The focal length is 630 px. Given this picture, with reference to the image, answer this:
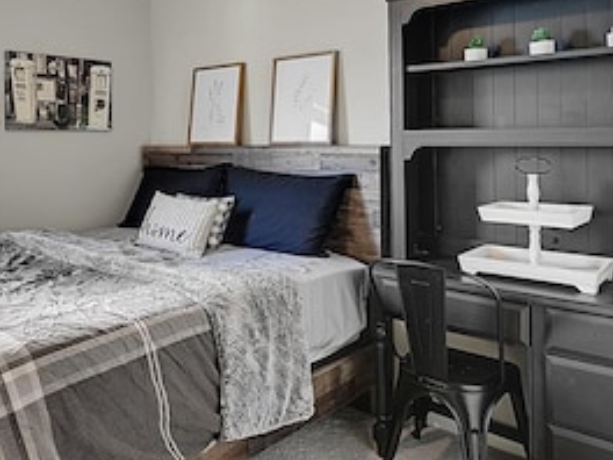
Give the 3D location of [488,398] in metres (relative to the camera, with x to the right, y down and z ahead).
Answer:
(0.59, 0.56, 2.54)

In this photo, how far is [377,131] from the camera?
3.36 meters

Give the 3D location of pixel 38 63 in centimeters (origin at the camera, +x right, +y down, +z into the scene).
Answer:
(-161, -99, 348)

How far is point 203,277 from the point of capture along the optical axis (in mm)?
2506

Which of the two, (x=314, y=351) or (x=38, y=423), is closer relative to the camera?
(x=38, y=423)

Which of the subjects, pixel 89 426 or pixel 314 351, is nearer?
pixel 89 426

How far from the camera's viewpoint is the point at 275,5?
360 centimetres

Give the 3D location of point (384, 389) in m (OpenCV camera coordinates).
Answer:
(0.29, 0.66, 3.01)

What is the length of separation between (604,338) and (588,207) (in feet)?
1.77

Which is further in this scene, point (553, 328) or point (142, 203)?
point (142, 203)

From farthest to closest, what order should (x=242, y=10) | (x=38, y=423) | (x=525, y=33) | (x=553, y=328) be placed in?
(x=242, y=10) > (x=525, y=33) > (x=553, y=328) > (x=38, y=423)

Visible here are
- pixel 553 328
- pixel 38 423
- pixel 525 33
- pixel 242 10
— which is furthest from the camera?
pixel 242 10

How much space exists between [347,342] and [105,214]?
190 cm

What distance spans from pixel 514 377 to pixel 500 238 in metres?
0.61

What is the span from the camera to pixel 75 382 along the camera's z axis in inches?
69.1

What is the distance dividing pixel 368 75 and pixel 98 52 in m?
1.74

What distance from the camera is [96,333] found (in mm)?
1879

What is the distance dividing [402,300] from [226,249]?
39.8 inches

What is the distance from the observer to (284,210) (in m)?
3.29

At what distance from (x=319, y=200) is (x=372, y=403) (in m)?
0.95

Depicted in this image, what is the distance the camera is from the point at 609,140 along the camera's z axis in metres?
2.52

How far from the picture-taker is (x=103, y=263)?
2680 mm

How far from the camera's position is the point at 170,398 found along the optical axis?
6.78ft
